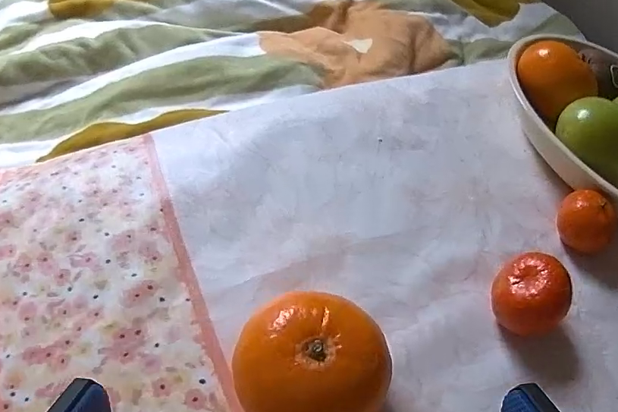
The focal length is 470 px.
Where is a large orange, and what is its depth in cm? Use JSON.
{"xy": [311, 357], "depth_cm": 15.1}
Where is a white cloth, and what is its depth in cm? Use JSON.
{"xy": [391, 196], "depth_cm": 24.8}
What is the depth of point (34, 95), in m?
0.557
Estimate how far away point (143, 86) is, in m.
0.548
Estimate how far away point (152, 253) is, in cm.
21.8
